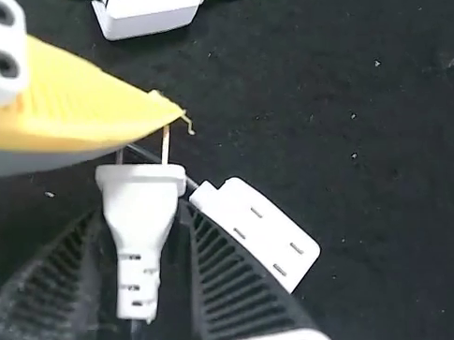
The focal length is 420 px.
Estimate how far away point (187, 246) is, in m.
0.114
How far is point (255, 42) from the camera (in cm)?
23.1
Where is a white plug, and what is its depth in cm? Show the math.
Position in the image: (140, 193)
Endpoints: (140, 165), (140, 318)
Size in the image = 318 - 165 = 153 px
Real size: about 4.2 cm
Depth = focal length * real size / size in the image = 420 * 4.2 / 153 = 11.5 cm
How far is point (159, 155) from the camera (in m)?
0.199
